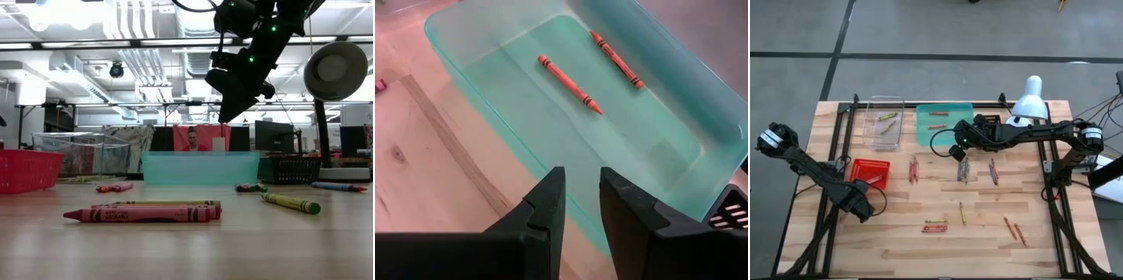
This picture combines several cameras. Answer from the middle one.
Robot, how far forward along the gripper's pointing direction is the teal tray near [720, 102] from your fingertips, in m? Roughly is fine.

0.15m.

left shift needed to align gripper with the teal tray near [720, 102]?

Nope.

